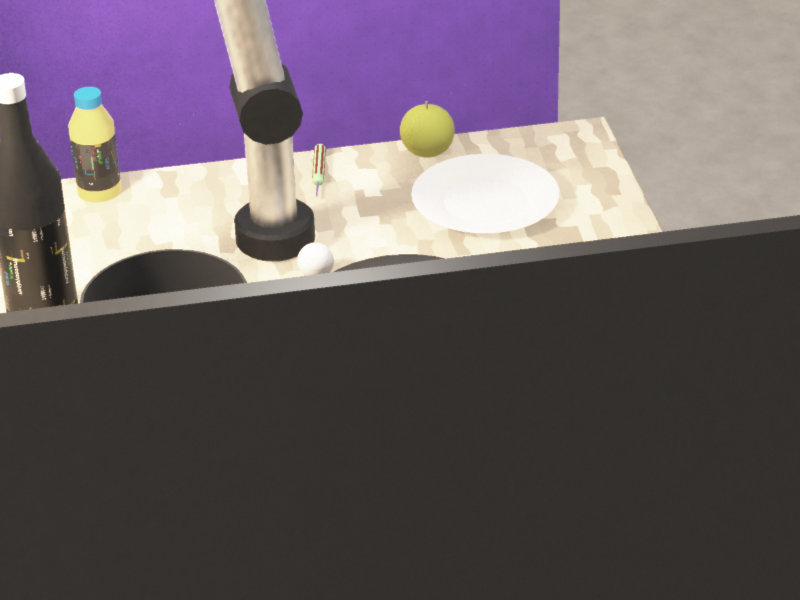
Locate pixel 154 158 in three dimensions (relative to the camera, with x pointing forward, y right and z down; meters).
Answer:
(2.859, -0.326, -0.188)

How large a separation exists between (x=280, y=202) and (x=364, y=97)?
53.8cm

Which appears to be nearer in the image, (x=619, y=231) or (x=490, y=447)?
(x=490, y=447)

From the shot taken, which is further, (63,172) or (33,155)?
(63,172)

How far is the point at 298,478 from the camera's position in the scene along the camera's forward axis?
186.1 centimetres

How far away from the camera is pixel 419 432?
73.07 inches

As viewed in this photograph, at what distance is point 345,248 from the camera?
240.0 cm

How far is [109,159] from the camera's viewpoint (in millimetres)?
2467

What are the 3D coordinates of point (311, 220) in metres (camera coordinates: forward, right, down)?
(2.388, -0.098, -0.088)

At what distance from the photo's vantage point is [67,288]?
7.340ft

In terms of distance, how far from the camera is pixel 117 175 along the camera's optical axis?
2490mm

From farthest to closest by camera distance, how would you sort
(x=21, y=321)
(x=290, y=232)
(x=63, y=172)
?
1. (x=63, y=172)
2. (x=290, y=232)
3. (x=21, y=321)

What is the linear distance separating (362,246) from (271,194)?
0.125 metres

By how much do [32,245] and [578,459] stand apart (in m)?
0.631

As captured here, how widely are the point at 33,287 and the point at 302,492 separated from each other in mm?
485

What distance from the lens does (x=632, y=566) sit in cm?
199.2

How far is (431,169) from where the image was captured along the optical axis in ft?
8.213
